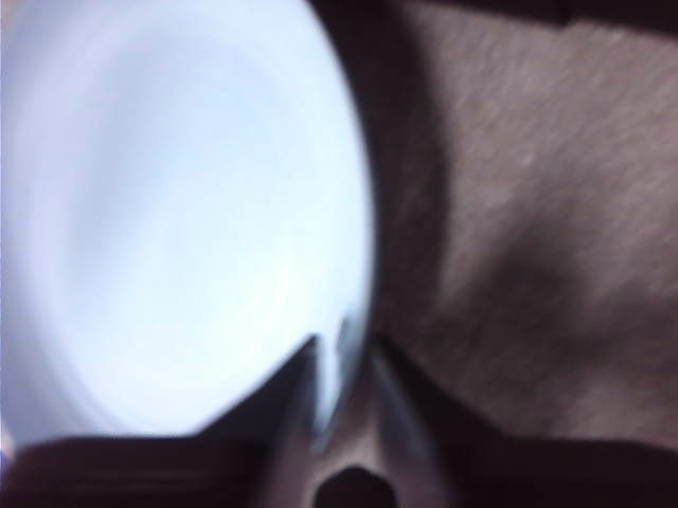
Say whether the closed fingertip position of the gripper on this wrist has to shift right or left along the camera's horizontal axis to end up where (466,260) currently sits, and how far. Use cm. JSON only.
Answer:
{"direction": "right", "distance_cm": 3.0}

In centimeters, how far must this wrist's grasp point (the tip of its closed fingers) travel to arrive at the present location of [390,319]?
1.4

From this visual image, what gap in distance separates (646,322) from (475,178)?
0.05m

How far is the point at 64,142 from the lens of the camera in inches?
7.55

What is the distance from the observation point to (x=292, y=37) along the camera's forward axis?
0.459ft

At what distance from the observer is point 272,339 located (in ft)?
0.48

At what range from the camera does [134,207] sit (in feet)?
0.57

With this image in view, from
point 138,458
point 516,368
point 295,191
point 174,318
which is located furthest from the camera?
point 174,318

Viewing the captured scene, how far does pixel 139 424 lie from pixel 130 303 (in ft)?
0.15

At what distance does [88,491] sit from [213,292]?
4.20 inches

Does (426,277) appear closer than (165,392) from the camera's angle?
Yes

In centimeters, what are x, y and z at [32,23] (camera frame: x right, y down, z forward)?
(-12.2, -8.9, 18.5)

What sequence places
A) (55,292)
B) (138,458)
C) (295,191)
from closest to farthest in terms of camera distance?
(138,458), (295,191), (55,292)

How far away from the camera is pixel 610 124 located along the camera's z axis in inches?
4.11

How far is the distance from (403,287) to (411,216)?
1.9 cm

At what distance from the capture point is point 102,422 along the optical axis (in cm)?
18.1

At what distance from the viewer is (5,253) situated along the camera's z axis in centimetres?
20.2

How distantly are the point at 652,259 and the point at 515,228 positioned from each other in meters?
0.03

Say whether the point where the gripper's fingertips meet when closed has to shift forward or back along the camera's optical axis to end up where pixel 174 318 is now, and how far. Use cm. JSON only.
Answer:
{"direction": "forward", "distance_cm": 3.2}

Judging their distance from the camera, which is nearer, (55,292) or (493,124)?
(493,124)

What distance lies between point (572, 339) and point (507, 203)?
34mm

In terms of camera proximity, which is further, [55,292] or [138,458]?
[55,292]

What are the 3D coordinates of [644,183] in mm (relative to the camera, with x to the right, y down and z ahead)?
(62, -15, 101)

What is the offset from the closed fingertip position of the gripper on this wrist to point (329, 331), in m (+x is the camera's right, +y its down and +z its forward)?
(-0.005, -0.003, 0.002)

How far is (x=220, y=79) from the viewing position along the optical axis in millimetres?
153

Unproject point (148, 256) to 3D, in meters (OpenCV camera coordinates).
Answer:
(-0.071, 0.001, 0.172)

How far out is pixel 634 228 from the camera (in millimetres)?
102
